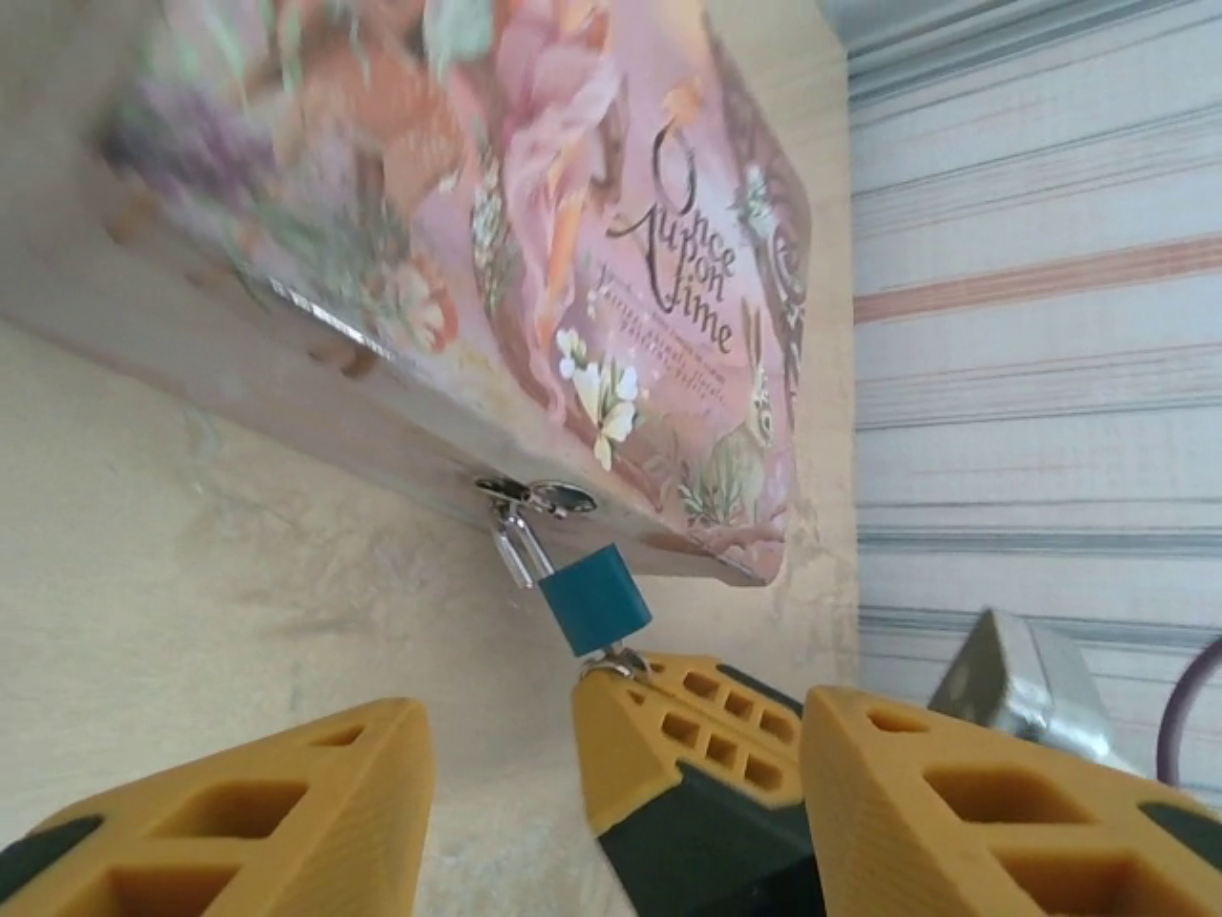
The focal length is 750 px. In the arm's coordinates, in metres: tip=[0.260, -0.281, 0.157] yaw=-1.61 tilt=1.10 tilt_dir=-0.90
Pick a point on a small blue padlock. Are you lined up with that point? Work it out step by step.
Small blue padlock: at (596, 602)
Going straight down, the gripper lands at: (102, 653)
Offset right in the image ≈ 0.090 m
Offset up in the image ≈ 0.012 m
Image right, in the arm's axes = (cos(yaw), sin(yaw)) = (cos(-1.61), sin(-1.61)) = (-0.039, -0.999)
Image up, in the arm's axes = (-sin(yaw), cos(yaw)) = (0.999, -0.039)
Move = offset right · image right + offset up · image up = 0.090 · (-0.039, -0.999) + 0.012 · (0.999, -0.039) = (0.008, -0.090) m
Goal = tip + move = (0.260, -0.281) + (0.008, -0.090) = (0.268, -0.371) m
Distance to move = √(0.008² + (-0.090)²) = 0.090 m
Lined up (within 0.02 m)? 0.090 ≥ 0.02, so no
